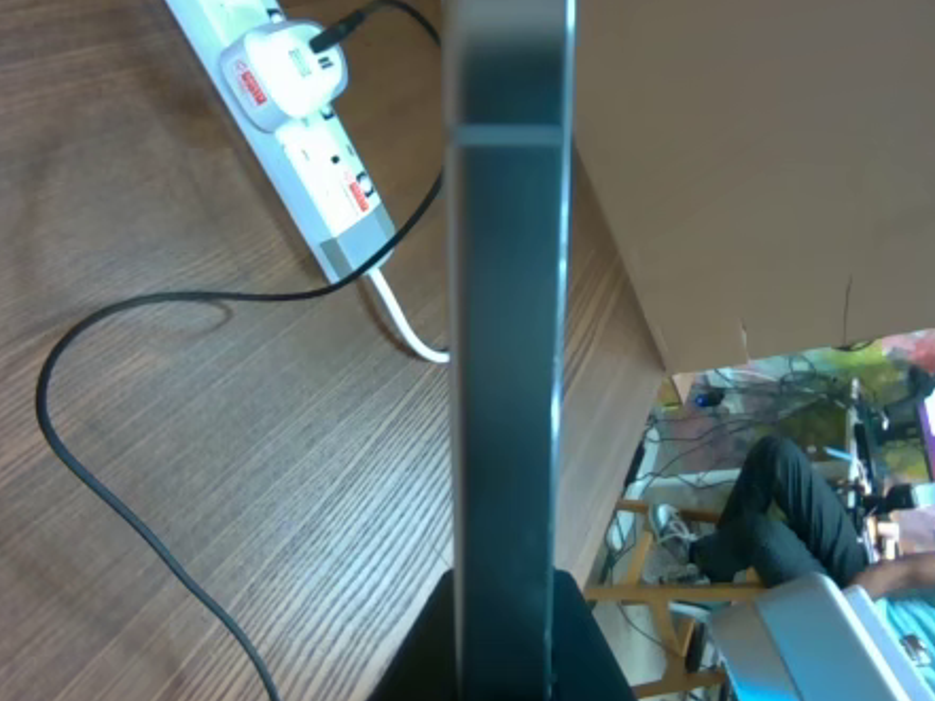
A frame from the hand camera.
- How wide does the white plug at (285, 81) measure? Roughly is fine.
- approximately 6 centimeters
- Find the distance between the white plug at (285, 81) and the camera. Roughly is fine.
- approximately 37 centimeters
